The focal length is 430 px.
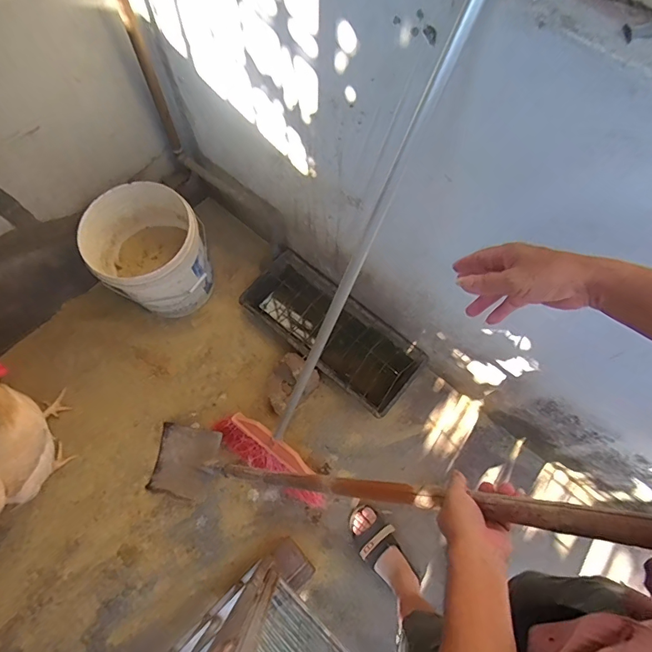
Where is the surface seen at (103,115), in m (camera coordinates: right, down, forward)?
(-0.572, -0.540, 1.105)

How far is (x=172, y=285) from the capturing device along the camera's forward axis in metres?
1.219

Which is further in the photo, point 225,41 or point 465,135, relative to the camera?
point 225,41

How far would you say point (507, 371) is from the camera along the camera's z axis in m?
1.052

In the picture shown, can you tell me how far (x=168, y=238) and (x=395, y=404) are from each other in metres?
0.887

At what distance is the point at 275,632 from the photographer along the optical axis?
0.801 m

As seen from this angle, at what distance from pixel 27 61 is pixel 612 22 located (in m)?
1.036

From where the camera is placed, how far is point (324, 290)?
4.711ft

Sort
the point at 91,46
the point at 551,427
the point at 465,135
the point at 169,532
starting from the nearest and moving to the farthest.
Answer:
1. the point at 465,135
2. the point at 91,46
3. the point at 551,427
4. the point at 169,532

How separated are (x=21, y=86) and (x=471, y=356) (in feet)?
3.926

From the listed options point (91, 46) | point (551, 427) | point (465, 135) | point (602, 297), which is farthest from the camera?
point (551, 427)

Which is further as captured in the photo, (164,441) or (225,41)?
(164,441)

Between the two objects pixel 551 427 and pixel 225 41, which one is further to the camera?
pixel 551 427

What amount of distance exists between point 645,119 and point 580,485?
43.68 inches

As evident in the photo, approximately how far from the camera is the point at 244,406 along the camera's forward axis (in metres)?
1.327

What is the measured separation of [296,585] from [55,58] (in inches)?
53.40

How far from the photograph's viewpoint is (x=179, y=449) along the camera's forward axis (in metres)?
1.263

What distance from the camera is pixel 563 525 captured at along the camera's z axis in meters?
0.454

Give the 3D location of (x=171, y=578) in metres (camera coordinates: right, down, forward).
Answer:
(-0.423, 0.692, 1.180)

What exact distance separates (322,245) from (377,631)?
1.040 metres

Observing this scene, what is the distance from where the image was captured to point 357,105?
0.741 metres

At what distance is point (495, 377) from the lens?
1.121 m

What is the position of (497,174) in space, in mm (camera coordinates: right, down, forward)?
(257, -227, 645)
